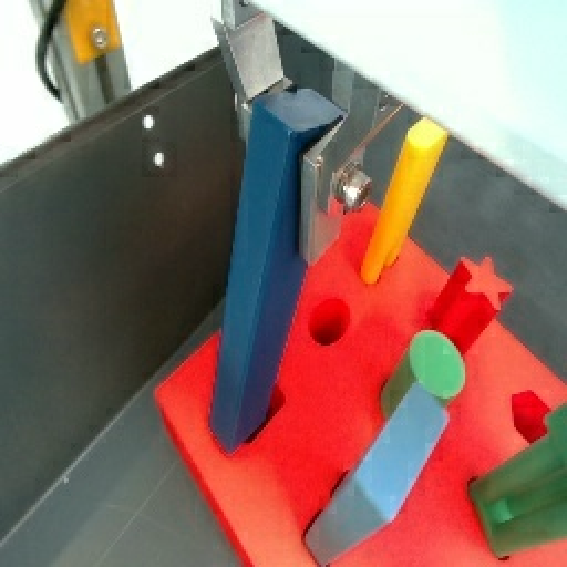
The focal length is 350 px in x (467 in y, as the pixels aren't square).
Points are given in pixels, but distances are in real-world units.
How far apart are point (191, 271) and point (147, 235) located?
0.050 m

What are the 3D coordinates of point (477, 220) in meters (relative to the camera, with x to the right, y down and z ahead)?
(0.194, -0.046, 0.332)

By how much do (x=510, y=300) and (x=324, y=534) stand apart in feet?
0.876

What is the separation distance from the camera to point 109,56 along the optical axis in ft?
0.778

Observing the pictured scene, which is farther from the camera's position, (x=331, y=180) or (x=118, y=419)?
(x=118, y=419)

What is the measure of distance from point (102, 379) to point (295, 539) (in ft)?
0.505

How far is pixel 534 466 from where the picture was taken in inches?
6.64

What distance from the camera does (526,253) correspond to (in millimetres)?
316

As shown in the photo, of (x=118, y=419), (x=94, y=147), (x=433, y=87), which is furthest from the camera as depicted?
(x=118, y=419)

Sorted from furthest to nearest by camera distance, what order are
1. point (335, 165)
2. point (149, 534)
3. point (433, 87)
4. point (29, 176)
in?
point (149, 534)
point (29, 176)
point (335, 165)
point (433, 87)

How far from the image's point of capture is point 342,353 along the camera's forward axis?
0.823ft

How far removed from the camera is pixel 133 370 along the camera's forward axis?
0.262 meters

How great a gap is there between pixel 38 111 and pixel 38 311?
161 mm

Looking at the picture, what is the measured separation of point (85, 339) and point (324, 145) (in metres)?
0.193

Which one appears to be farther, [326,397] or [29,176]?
[326,397]

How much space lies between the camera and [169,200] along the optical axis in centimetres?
24.7

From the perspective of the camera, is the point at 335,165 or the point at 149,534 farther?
the point at 149,534

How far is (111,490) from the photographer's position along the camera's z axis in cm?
23.7

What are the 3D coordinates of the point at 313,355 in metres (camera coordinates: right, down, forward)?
(0.026, 0.039, 0.248)

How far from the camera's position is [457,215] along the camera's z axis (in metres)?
0.339

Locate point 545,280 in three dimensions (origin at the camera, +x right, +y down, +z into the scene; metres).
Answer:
(0.243, -0.002, 0.310)

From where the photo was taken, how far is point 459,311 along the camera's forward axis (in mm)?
235

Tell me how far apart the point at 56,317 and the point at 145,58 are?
0.702 feet
